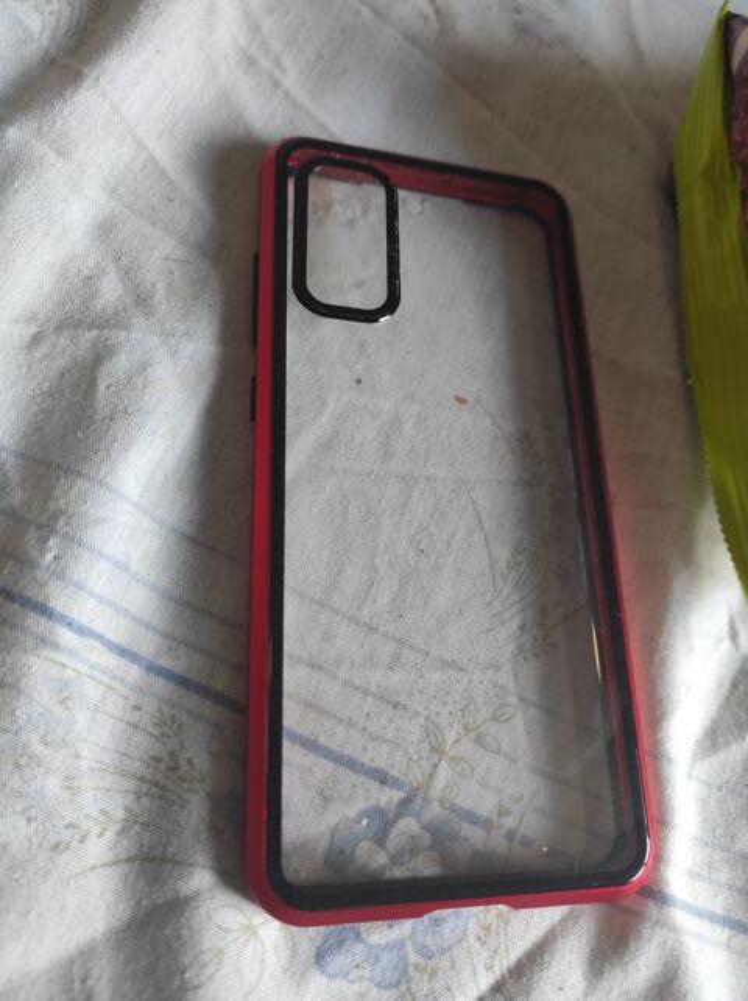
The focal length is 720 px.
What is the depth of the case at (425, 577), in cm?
15.1
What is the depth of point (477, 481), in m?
0.145
